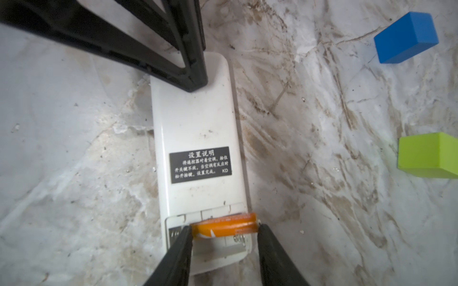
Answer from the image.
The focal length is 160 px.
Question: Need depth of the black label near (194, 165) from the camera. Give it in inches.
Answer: Close to 3.8 in.

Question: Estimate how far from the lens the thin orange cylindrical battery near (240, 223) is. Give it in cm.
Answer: Roughly 8.9 cm from the viewpoint.

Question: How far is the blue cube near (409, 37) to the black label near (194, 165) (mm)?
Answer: I get 221 mm.

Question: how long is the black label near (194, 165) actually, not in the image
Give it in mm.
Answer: Best guess, 36 mm.

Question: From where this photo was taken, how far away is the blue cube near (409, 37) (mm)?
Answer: Around 149 mm.

